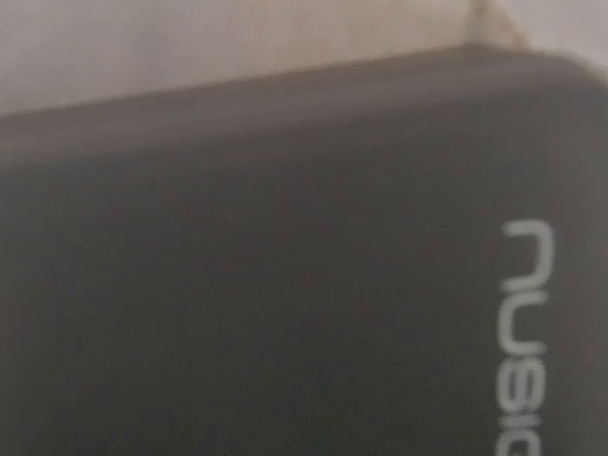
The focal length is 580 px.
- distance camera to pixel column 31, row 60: 62 mm
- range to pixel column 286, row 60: 62 mm
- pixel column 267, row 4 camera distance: 60 mm
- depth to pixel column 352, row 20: 60 mm
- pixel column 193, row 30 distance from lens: 61 mm
